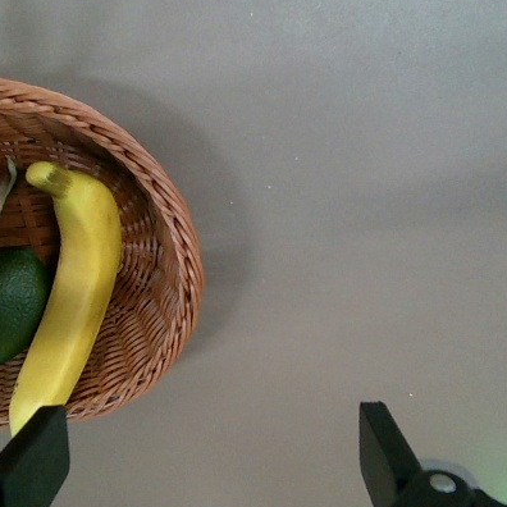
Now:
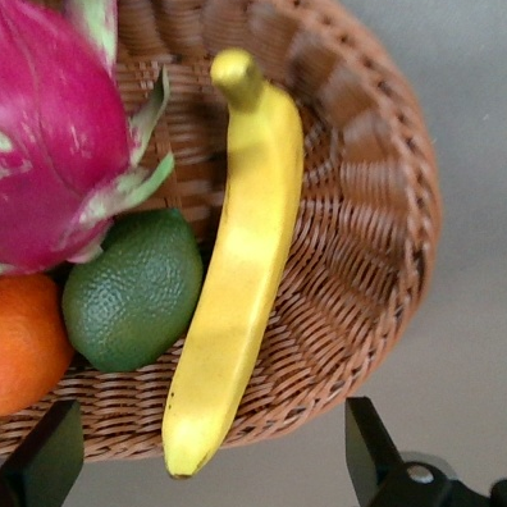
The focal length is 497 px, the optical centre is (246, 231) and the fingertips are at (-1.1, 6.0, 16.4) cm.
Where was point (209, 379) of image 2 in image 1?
[43, 376]
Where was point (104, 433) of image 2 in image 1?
out of view
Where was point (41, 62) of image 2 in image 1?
out of view
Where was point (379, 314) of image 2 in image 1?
[167, 331]
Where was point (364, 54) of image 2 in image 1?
[140, 165]
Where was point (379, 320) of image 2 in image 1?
[166, 336]
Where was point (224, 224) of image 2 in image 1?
[60, 265]
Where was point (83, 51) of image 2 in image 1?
out of view
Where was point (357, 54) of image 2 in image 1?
[136, 164]
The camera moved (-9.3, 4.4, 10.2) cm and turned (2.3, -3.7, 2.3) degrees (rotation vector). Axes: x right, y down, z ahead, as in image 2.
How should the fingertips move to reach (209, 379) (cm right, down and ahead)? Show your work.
Match in image 1: (43, 376)
Lens distortion: small
Without the rotation = (43, 376) rotated by (-2.3, 3.7, -2.3) degrees = (83, 402)
Parallax in x = 83 - 209 = -126 px
Pixels from centre = 83 - 246 = -163 px
Depth = (focal length * move right - pixels from centre * move ahead) / parallax = (497 * (-9.3) - (-163) * 10.2) / (-126) = (-4622.1 - (-1662.6)) / (-126) = -2959.5 / (-126) = 23.5 cm
Right of the camera = (x - centre x) * depth / focal length = (209 - 246) * 23.5 / 497 = -1.7 cm
Down from the camera = (y - centre y) * depth / focal length = (379 - 231) * 23.5 / 497 = 7.0 cm
From the fingertips = (right, down, depth) - fingertips = (-1.7, 7.0, 23.5) - (-1.1, 6.0, 16.4) = (-0.6, 1.0, 7.1) cm
Between the fingers? no
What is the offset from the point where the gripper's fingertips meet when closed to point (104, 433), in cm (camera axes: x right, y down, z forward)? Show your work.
Match in image 1: out of view, so can't triangulate
Depth by eye ~ 26.7 cm
Right of the camera ~ -7.7 cm
Down from the camera ~ 11.0 cm
From the fingertips = (right, down, depth) - fingertips = (-7.7, 11.0, 26.7) - (-1.1, 6.0, 16.4) = (-6.6, 5.0, 10.3) cm
Between the fingers? no
